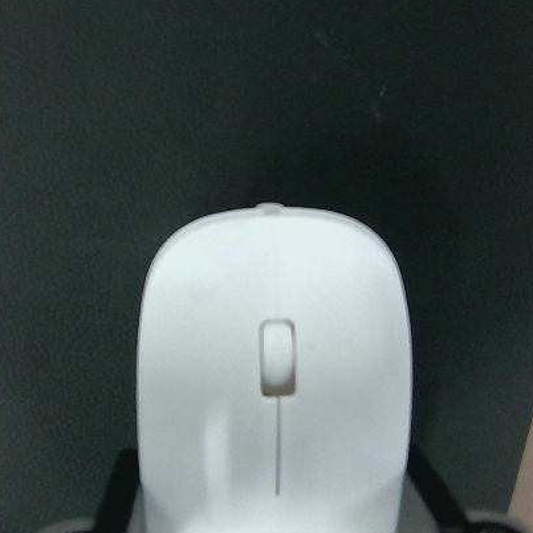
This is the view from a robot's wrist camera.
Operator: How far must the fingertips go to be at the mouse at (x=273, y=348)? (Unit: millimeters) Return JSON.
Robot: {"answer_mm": 47}
